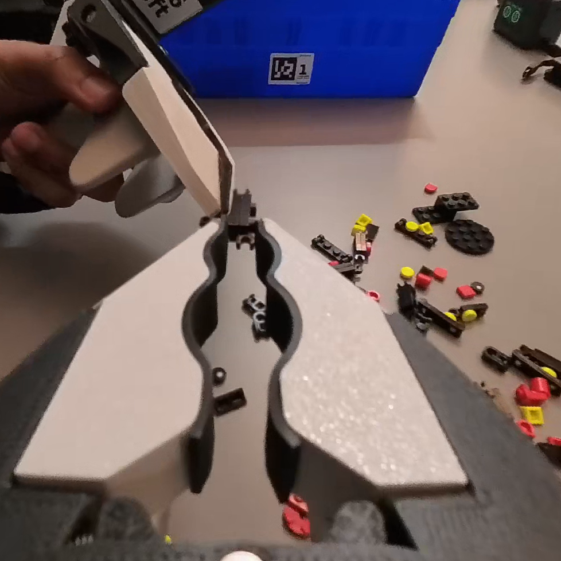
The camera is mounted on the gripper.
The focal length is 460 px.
Give me the depth of the grey worktop @ (x=468, y=166).
39.3 cm.

Give me the depth of the blue bin @ (x=319, y=34).
39.8 cm.

Give me the depth of the spot at (x=372, y=321).
9.5 cm.

Give me the depth of the spot at (x=483, y=162).
39.9 cm.

